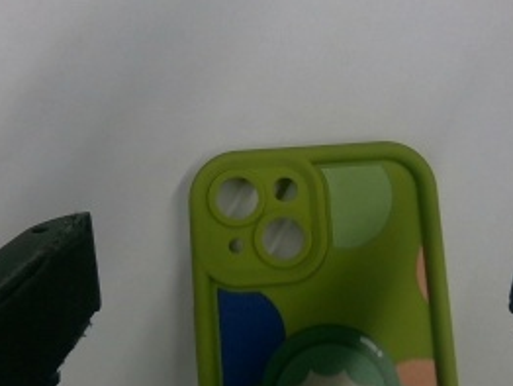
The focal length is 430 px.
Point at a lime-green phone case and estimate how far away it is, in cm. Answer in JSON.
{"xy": [322, 312], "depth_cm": 12.6}
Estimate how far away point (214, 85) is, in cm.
14.4
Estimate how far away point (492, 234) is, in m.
0.140
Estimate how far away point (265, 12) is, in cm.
14.7
